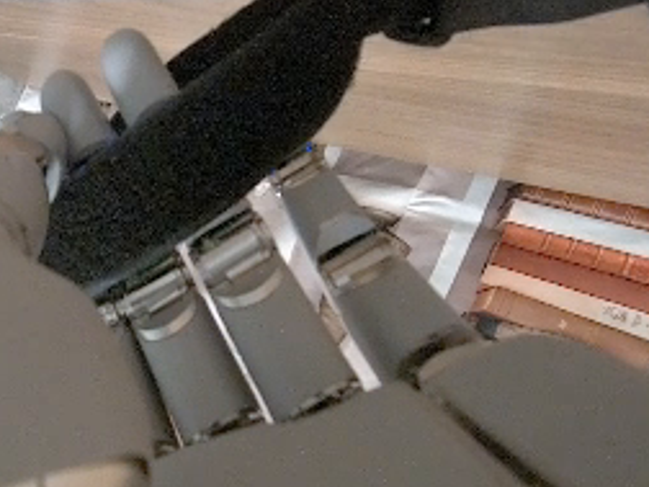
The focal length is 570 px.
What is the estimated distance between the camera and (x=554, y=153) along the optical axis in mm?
456

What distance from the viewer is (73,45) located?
0.564m

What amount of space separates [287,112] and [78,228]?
0.160ft

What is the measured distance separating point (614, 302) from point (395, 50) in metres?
0.243

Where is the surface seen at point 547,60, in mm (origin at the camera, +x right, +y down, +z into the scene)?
(101, -83, 347)

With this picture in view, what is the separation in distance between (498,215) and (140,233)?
46.0 cm

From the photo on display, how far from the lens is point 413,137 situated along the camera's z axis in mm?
512

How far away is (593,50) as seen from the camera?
32.7 cm

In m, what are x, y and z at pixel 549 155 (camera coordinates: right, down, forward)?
(0.138, -0.052, 0.463)

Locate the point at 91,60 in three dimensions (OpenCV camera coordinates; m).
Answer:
(-0.251, -0.187, 0.595)

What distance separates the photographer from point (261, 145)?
0.403ft

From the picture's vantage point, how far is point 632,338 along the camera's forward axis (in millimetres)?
487

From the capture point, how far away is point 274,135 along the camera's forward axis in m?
0.124

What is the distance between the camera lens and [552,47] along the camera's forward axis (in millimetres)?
333

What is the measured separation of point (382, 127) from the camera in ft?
1.679
